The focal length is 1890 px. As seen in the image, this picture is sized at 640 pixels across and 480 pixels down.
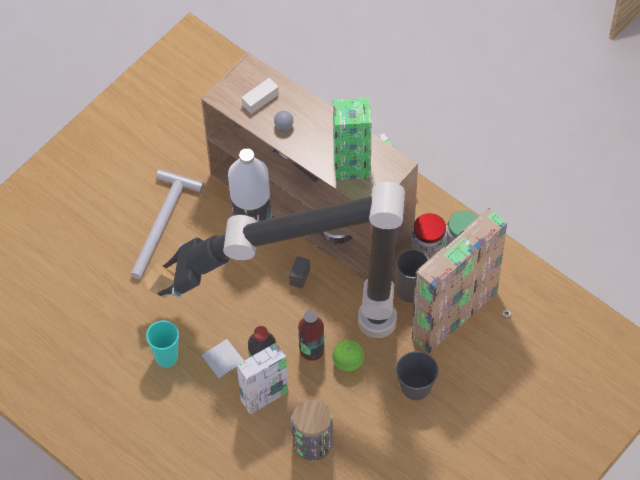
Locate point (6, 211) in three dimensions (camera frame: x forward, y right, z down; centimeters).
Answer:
(436.1, -72.1, -6.6)

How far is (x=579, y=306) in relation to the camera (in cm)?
421.6

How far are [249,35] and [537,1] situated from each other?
2.786 ft

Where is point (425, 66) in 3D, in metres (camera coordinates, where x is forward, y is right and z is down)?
(5.436, 0.303, -0.498)

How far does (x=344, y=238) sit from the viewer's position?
427.8cm

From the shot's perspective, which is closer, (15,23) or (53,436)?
(53,436)

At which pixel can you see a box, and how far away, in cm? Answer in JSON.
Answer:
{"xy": [352, 138], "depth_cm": 388.9}

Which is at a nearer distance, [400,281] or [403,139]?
[400,281]

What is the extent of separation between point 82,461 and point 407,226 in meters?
0.884

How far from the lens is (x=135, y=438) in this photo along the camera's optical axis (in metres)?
4.070

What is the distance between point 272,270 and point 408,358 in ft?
1.312

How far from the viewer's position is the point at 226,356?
4.163 metres

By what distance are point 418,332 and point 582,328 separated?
1.216 ft

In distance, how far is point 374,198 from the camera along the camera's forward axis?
3758 millimetres

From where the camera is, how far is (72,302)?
4.239 metres

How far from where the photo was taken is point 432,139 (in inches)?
209.07

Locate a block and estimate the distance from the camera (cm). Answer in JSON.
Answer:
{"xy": [260, 95], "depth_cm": 410.2}

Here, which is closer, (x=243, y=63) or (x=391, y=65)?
(x=243, y=63)

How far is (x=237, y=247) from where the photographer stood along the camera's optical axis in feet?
12.846
